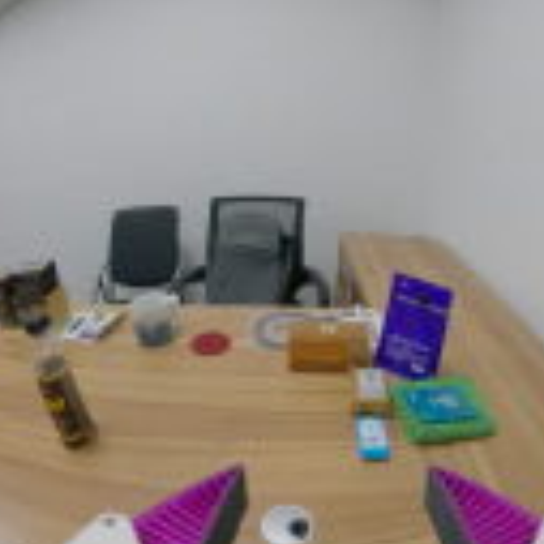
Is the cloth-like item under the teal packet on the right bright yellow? No, it's green.
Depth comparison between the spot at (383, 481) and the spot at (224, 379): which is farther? spot at (224, 379)
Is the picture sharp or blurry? Somewhat blurry and low resolution.
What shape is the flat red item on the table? It is round, like a disc.
